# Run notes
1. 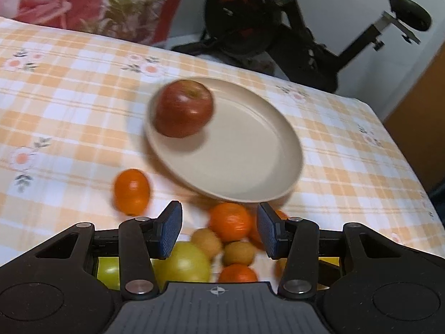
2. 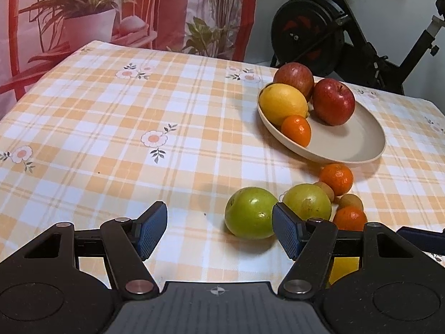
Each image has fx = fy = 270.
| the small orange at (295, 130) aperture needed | 38 millimeters. |
